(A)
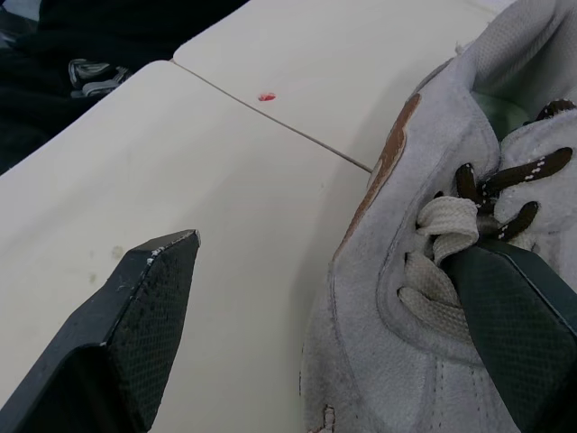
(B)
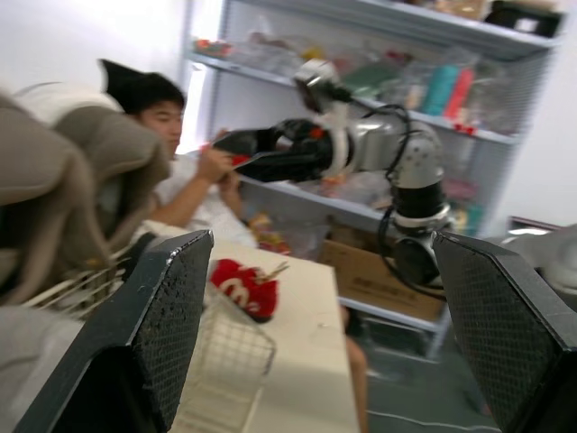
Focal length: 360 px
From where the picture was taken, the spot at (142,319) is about 61 millimetres away.
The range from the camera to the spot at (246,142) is 380 millimetres.
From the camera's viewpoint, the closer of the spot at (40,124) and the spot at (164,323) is the spot at (164,323).
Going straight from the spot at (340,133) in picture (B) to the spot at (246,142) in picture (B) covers 101 millimetres.
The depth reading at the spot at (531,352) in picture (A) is 66 millimetres.
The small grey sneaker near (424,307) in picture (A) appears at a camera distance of 93 millimetres.
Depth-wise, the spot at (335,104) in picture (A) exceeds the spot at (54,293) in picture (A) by 45 millimetres.
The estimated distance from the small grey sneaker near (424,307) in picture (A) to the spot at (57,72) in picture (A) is 542 millimetres.
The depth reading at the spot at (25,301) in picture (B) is 190 millimetres.
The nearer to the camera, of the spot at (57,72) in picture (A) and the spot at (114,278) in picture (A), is the spot at (114,278) in picture (A).
